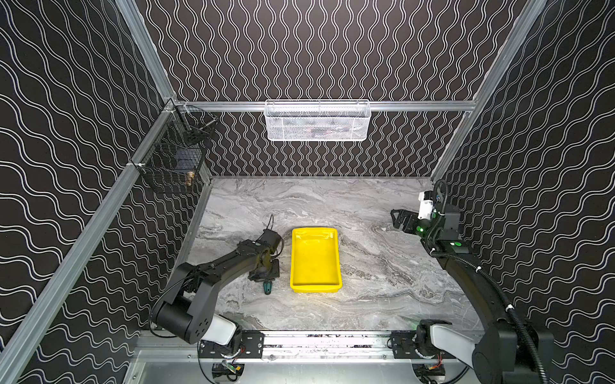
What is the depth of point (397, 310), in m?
0.830
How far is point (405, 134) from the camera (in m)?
1.084
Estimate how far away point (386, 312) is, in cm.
82.9
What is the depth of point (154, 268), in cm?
85.4
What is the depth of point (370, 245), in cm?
99.0
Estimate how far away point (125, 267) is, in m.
0.715
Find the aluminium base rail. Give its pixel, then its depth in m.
(280, 347), 0.771 m
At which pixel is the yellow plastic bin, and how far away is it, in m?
(316, 263), 0.927 m
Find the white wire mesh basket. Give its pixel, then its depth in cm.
(299, 120), 61.4 cm
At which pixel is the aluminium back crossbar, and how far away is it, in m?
(180, 107), 0.931 m
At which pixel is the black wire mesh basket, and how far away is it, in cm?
(176, 156), 92.5 cm
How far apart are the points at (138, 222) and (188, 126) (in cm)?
46.3
